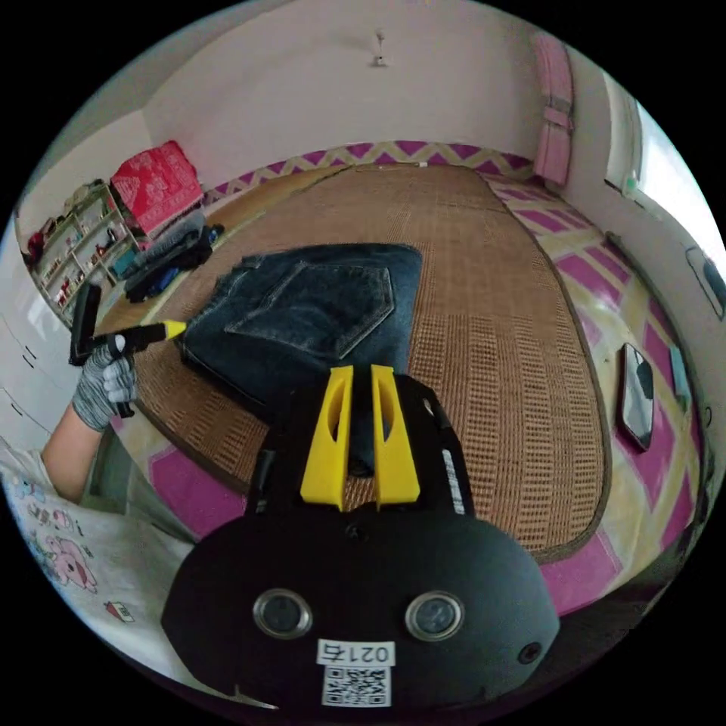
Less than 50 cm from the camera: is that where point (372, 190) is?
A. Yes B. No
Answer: B
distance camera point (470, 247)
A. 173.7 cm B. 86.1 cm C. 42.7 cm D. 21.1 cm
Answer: C
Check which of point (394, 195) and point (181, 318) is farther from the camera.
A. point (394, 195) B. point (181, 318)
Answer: A
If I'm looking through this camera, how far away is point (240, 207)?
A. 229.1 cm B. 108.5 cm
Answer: B
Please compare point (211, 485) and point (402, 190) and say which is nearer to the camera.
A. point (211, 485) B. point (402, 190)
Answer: A
